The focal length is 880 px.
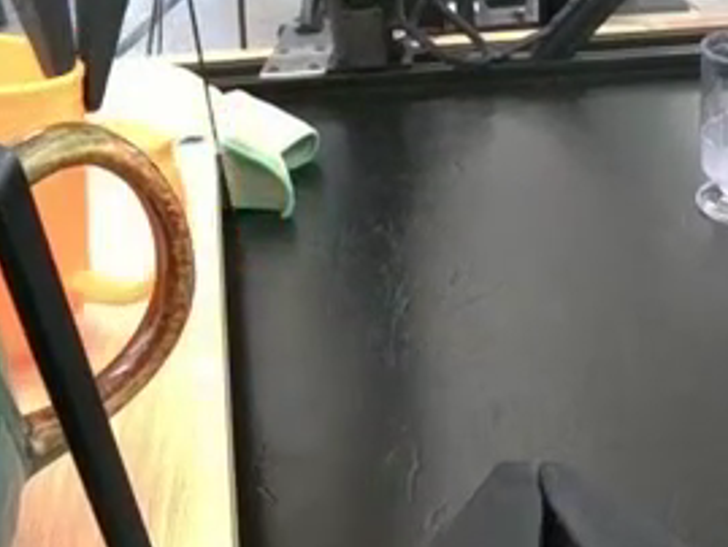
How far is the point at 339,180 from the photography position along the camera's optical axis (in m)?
0.533

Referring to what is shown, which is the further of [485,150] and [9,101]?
[485,150]

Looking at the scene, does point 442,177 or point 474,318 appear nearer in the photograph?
point 474,318

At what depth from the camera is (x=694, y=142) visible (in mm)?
537

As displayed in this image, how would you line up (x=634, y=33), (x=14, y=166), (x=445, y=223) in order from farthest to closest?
(x=634, y=33), (x=445, y=223), (x=14, y=166)

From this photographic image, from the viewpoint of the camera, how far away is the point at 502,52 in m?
0.682

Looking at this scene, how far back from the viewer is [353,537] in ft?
0.916

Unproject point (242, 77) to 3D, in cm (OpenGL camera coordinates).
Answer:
(-9.2, 15.2, -71.6)

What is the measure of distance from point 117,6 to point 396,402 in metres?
0.169

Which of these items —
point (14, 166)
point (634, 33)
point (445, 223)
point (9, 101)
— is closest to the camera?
point (14, 166)

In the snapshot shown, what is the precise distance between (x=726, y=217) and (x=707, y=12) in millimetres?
407

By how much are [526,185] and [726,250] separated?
126mm

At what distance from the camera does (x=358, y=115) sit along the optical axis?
24.84 inches

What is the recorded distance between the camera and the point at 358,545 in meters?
0.276

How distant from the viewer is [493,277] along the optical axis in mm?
416

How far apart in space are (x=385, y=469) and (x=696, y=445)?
0.112m

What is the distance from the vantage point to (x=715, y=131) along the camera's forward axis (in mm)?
444

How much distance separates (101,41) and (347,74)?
1.286 feet

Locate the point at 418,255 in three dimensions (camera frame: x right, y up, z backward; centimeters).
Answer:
(2.8, 0.8, -44.2)

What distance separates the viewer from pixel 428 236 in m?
0.459

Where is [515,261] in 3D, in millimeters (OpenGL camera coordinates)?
(75, 6, -428)

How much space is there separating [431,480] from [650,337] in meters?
0.124

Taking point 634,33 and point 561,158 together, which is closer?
point 561,158
